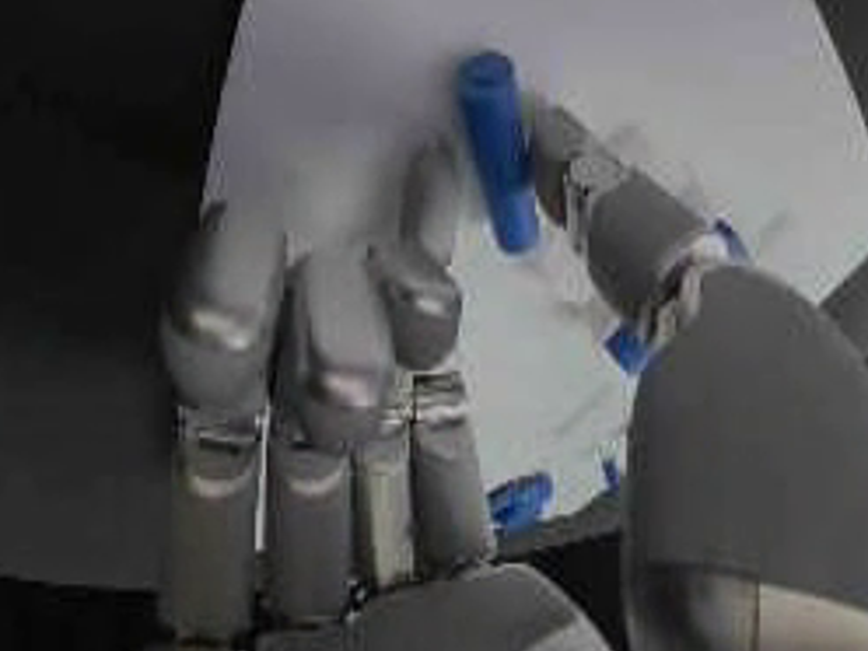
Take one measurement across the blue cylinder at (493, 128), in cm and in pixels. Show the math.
Physical size ≈ 5.1 cm
Endpoints: (479, 53), (517, 253)
Size in the image = √((517 - 479)² + (253 - 53)²) = 204 px
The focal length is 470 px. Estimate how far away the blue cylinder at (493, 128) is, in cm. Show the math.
Depth = focal length × physical size / size in the image = 470 × 5.1 / 204 = 11.8 cm
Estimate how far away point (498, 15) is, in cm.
10.5
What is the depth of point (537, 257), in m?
0.171
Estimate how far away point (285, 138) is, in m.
0.109
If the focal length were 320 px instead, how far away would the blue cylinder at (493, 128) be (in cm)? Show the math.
Depth = focal length × physical size / size in the image = 320 × 5.1 / 204 = 8.0 cm
